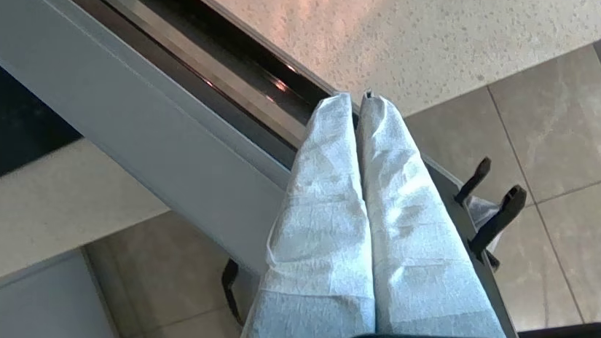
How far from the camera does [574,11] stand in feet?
1.18

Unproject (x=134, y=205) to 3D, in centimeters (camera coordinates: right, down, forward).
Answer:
(-16.4, 3.5, 46.6)

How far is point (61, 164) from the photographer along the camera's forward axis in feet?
1.57

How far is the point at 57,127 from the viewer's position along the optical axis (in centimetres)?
47.1

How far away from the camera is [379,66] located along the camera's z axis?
399 mm

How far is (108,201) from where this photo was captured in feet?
1.55

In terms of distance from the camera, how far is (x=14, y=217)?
1.652 feet

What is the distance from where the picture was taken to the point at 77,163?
1.555 feet

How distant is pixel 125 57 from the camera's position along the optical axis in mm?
135

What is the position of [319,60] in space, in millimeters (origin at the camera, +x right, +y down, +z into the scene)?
(16, -96, 409)

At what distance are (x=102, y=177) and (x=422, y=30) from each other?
1.099 feet

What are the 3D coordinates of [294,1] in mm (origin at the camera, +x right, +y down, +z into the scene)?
(-6, -148, 406)

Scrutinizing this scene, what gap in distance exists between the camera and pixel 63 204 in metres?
0.49
